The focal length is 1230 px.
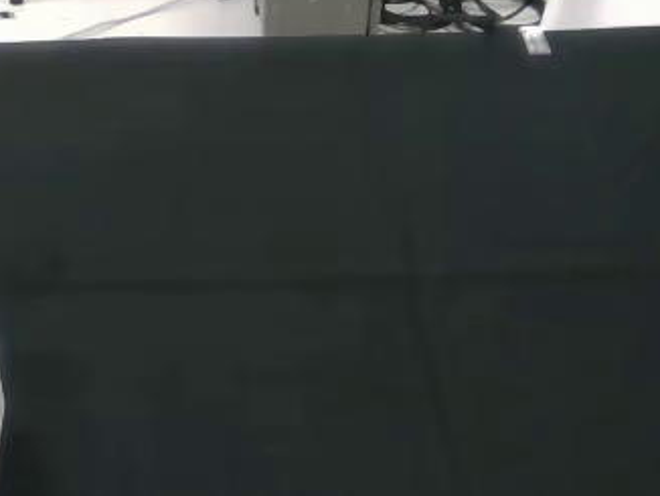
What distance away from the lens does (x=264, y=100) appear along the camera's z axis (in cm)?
98.3

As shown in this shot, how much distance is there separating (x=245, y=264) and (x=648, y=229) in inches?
10.91

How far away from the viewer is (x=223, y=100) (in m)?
0.98

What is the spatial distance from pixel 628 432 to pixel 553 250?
0.559ft

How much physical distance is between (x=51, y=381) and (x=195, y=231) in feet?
0.56

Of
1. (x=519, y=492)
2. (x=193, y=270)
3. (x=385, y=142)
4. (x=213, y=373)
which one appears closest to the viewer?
(x=519, y=492)

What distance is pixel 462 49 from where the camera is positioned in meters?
1.07

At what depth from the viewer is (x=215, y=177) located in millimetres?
894

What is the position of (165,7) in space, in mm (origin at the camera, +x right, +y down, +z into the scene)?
(-330, -482, 2493)

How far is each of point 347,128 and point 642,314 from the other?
0.906 ft

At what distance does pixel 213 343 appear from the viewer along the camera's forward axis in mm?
749

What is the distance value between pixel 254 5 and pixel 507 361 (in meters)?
1.79

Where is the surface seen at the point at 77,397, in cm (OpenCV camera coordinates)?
(-14.6, 8.7, 70.3)

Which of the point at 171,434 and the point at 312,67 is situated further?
the point at 312,67

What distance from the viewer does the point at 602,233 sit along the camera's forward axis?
0.86 meters

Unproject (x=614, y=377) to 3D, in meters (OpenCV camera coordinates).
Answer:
(0.167, 0.077, 0.748)

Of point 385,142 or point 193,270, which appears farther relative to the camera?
point 385,142

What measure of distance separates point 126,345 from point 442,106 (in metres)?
0.36

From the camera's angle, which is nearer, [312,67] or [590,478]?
[590,478]

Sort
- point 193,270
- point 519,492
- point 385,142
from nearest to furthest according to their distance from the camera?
point 519,492 < point 193,270 < point 385,142

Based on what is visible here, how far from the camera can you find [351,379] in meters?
0.73

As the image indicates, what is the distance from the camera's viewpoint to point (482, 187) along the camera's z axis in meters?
0.90

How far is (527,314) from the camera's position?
0.79 m
